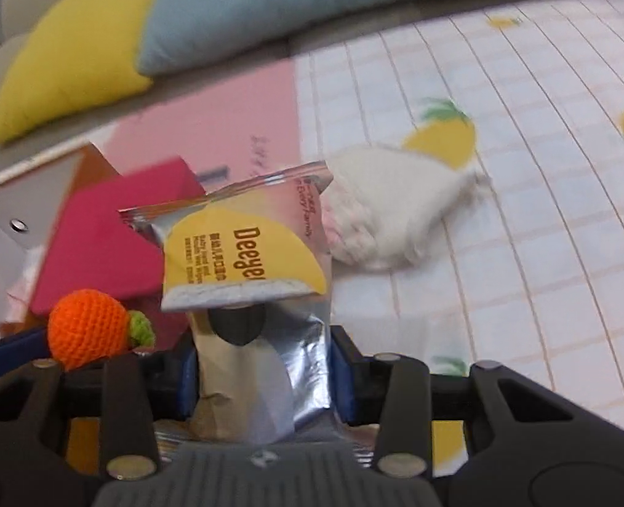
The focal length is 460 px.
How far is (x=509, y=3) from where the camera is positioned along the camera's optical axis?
1.705ft

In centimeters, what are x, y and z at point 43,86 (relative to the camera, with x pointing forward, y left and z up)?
(67.2, 46.9, 29.1)

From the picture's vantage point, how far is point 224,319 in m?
0.125

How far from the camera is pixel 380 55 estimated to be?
51.9 cm

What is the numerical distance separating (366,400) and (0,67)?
4.538 feet

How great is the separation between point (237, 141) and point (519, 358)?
0.379 m

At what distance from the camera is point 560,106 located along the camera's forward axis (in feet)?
1.290

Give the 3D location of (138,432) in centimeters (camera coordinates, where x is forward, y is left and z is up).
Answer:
(6.4, 2.6, -2.8)

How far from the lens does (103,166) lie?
40.9 centimetres

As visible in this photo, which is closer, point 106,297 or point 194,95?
point 106,297

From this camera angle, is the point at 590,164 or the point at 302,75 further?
the point at 302,75

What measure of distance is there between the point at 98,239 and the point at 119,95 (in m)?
0.457

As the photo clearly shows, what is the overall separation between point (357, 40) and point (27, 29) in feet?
4.051

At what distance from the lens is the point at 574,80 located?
40.4 centimetres

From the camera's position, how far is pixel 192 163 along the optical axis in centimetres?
51.5

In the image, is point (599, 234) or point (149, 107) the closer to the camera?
point (599, 234)

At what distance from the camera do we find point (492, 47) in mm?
472

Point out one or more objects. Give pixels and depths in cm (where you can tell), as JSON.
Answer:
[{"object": "silver foil snack packet", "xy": [250, 254]}, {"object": "fruit-print sheet", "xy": [551, 179], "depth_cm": 35.3}]
